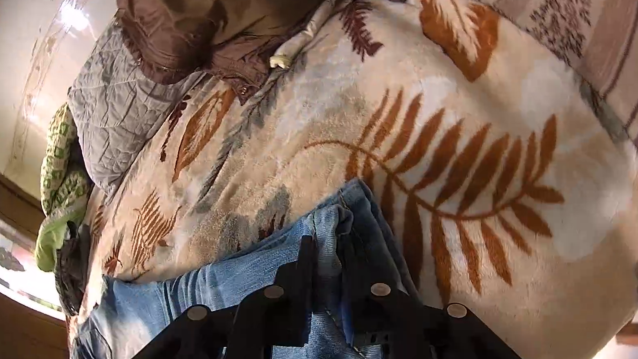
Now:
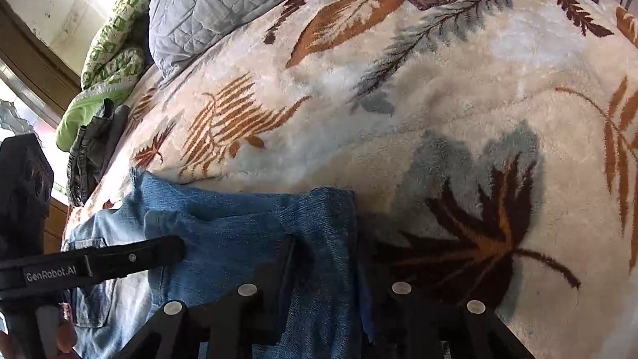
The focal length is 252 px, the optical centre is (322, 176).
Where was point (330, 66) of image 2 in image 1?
[191, 177]
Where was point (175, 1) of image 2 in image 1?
[95, 133]
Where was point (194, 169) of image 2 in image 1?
[138, 268]
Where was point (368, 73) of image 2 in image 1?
[206, 180]
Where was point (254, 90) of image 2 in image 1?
[159, 203]
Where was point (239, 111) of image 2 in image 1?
[154, 221]
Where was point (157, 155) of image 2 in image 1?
[118, 261]
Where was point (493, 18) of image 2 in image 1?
[283, 92]
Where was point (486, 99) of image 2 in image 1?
[258, 180]
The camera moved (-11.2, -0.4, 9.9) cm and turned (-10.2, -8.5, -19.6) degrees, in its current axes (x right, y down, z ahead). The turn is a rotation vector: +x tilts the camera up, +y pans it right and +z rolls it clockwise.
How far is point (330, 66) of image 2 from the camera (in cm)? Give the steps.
Match in image 1: (191, 177)
Lens distortion: too large to triangulate
Estimated depth ≈ 20.5 cm
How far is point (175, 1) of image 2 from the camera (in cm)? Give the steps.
Match in image 1: (95, 133)
Lens distortion: too large to triangulate
Estimated depth ≈ 32.2 cm
